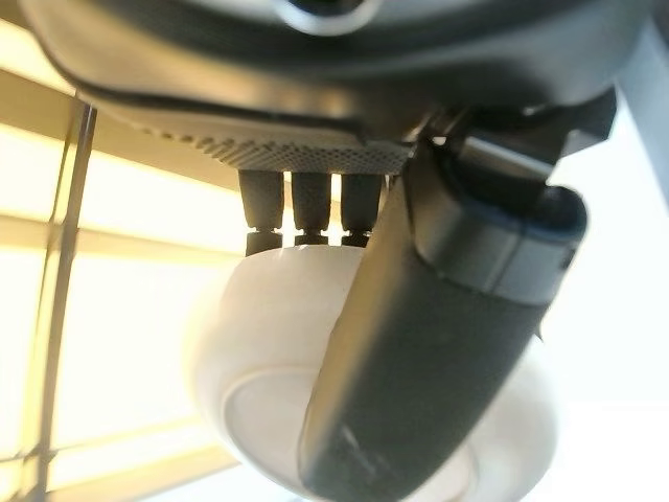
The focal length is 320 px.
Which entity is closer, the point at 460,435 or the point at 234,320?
the point at 460,435

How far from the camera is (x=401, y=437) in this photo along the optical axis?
0.075 m

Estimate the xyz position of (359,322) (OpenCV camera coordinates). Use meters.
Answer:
(0.002, 0.012, 0.068)

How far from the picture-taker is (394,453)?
0.252 feet

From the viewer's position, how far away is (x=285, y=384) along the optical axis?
10.1cm

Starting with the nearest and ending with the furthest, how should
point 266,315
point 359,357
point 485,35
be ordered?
point 485,35 < point 359,357 < point 266,315

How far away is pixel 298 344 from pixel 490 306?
0.060m

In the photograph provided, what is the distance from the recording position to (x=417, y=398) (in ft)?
0.230

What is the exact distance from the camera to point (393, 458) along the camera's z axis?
0.254 feet

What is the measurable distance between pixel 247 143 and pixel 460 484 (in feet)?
0.467

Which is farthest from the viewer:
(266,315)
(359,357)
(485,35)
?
(266,315)

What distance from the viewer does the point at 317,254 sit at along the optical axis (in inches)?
3.97

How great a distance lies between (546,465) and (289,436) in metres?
0.105

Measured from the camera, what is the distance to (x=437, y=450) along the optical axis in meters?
0.077

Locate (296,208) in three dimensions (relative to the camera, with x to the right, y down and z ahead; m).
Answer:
(-0.021, -0.022, 0.126)

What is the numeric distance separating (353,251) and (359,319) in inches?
1.35

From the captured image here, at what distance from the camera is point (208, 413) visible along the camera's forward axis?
0.375 ft

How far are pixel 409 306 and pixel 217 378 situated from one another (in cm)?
7.9

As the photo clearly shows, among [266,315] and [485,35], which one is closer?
[485,35]

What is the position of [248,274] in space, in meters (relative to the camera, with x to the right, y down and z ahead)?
(-0.033, 0.003, 0.104)

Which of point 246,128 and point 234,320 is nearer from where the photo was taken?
point 246,128

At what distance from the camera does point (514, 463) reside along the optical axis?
4.83 inches

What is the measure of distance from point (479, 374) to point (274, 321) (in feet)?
0.202
